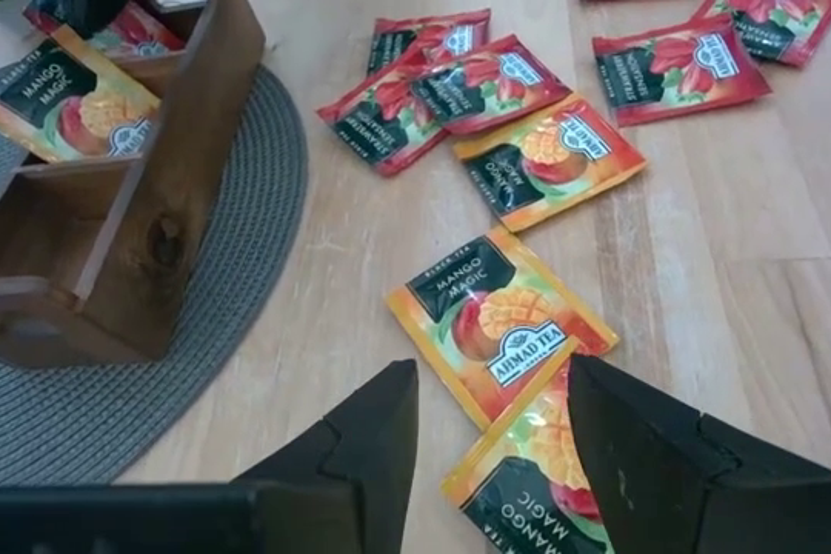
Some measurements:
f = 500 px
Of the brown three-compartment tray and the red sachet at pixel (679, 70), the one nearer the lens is the brown three-compartment tray.
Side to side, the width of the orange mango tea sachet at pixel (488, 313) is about 6 cm.
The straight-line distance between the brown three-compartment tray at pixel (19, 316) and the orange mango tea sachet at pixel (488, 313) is 18 cm.
